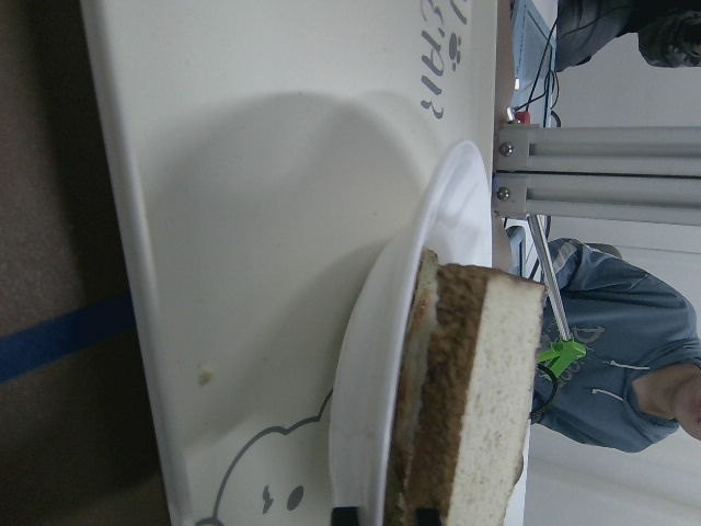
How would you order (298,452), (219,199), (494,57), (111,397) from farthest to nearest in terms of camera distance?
(494,57), (298,452), (219,199), (111,397)

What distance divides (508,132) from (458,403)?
27.4cm

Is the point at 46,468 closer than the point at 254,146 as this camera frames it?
Yes

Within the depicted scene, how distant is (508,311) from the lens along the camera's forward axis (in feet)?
0.56

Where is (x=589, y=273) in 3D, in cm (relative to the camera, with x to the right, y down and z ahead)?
(63.0, 1.9, 134.4)

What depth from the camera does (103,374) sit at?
0.13m

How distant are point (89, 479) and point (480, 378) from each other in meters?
0.11

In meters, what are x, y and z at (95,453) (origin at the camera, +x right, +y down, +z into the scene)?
(-0.066, 0.049, 0.132)

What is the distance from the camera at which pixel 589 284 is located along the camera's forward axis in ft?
4.41

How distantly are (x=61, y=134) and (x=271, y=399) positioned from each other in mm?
114

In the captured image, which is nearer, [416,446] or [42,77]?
[42,77]

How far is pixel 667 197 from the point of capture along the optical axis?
1.096ft

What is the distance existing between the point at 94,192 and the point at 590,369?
1343 mm

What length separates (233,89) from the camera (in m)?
0.15

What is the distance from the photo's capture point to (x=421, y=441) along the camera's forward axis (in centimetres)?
15.6

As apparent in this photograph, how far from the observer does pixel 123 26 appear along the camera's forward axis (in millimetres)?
122

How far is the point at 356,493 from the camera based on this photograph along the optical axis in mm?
157

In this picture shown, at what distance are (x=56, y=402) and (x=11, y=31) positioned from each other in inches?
3.25

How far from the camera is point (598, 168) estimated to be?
35.2 centimetres

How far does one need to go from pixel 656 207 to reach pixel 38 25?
35.7 cm

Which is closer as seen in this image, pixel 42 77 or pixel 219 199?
pixel 42 77

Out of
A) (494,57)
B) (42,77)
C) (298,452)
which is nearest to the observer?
(42,77)

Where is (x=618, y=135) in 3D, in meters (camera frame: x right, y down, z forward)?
(0.181, -0.088, 0.344)
